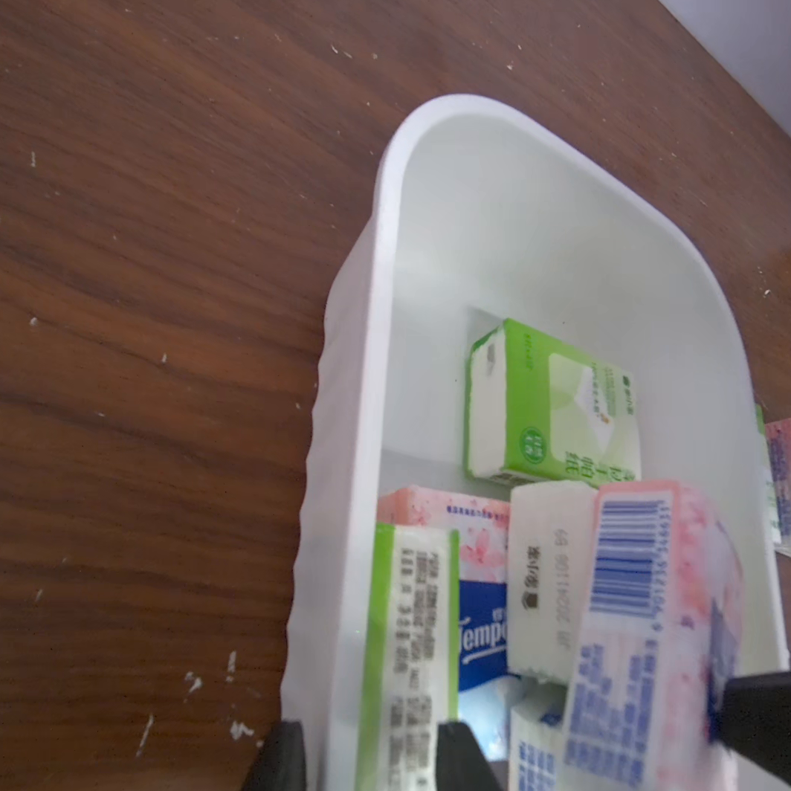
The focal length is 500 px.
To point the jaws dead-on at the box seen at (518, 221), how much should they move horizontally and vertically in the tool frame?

1.9 inches to the right, 2.9 inches up

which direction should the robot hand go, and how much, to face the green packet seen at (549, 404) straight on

2.4 inches to the right, 0.7 inches up

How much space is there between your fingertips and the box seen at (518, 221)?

6.2 inches

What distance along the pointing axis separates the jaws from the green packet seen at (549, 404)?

4.2 inches

